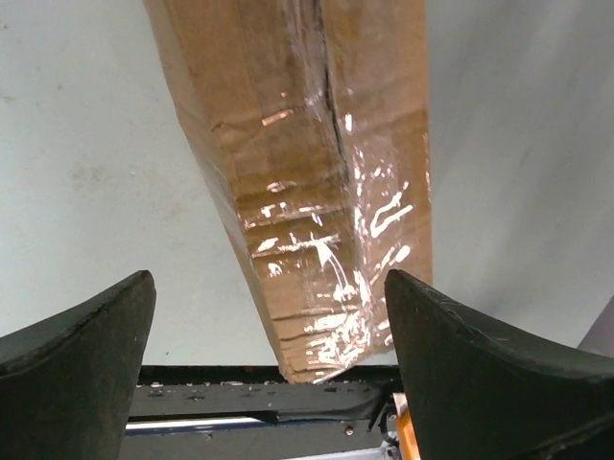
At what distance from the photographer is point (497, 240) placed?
47.4 cm

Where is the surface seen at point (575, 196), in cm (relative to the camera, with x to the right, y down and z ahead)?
(30.7, -3.8, 49.5)

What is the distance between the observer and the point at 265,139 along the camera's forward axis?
0.130 metres

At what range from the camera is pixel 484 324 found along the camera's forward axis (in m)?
0.099

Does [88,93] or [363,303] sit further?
[88,93]

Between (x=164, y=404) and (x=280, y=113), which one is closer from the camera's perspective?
(x=280, y=113)

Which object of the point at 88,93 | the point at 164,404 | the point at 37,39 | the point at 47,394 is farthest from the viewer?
the point at 164,404

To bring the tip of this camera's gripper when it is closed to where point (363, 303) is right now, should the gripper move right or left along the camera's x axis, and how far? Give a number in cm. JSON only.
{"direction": "right", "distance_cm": 3.6}

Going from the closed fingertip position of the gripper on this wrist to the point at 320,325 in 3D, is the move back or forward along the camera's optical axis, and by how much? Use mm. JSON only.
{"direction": "forward", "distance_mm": 23}

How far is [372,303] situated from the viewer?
17.3 cm

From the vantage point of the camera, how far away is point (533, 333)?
1.954ft

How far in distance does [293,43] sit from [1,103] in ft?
0.698

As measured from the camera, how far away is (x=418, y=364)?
11.9 centimetres

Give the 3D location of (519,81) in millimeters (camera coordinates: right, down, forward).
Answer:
(192, -134, 387)

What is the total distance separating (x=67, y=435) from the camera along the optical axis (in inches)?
3.28

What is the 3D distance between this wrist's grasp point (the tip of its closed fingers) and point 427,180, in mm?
71

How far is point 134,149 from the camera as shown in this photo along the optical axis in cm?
27.5

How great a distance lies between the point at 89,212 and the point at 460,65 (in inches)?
12.43

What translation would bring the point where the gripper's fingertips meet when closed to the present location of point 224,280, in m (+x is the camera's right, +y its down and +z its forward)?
(-0.058, 0.025, 0.201)

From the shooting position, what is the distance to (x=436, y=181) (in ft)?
1.311

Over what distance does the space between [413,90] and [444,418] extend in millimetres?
100

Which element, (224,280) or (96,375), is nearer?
(96,375)

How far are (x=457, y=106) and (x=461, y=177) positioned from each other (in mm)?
72

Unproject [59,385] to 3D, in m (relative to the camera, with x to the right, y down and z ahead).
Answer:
(-0.051, 0.032, 0.080)

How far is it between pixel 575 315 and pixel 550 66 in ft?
1.285

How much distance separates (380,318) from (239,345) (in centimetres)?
24.1

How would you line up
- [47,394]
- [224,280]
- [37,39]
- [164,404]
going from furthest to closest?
[164,404], [224,280], [37,39], [47,394]
